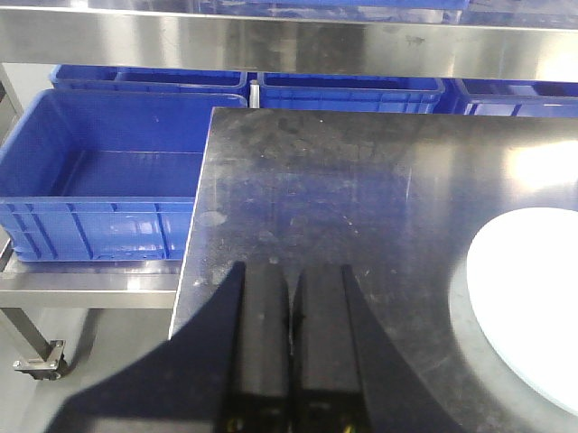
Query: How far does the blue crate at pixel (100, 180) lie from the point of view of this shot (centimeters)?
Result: 94.7 centimeters
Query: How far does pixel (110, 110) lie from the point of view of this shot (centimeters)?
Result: 94.0 centimeters
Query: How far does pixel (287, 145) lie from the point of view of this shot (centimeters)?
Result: 45.5 centimeters
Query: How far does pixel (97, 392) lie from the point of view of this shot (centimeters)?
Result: 6.3 centimeters
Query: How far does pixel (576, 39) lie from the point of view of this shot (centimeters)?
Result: 44.1 centimeters
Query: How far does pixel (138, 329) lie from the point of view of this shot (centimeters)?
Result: 123.4 centimeters
